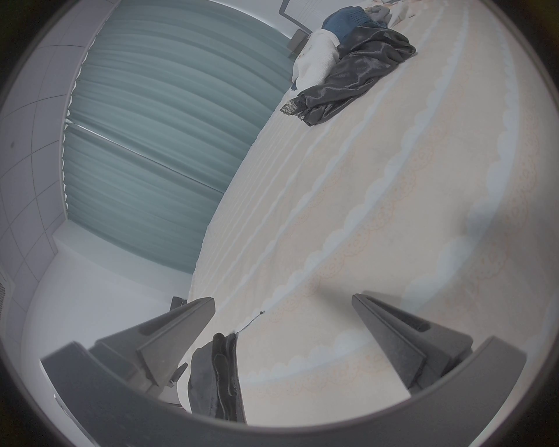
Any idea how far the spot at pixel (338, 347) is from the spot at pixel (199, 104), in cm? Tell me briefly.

171.3 cm

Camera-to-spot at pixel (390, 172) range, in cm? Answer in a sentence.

That's 10.3 cm.

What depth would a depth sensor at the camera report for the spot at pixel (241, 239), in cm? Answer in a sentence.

The spot at pixel (241, 239) sits about 35.4 cm away.

